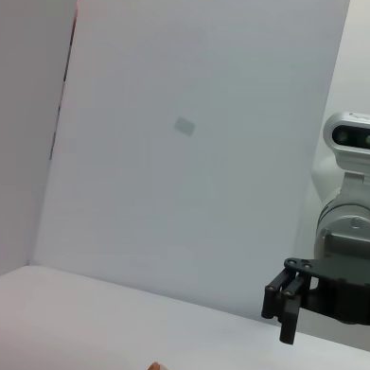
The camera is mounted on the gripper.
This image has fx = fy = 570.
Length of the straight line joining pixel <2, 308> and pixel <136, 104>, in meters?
Somewhere around 0.361 m.
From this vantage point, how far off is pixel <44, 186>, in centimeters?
I'd estimate 94.7 cm.
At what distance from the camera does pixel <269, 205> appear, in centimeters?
Estimated at 87.9 cm.
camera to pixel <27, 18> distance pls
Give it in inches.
It's roughly 30.9 in from the lens.
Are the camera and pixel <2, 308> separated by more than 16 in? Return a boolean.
True
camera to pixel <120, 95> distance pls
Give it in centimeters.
91.7 cm or so.
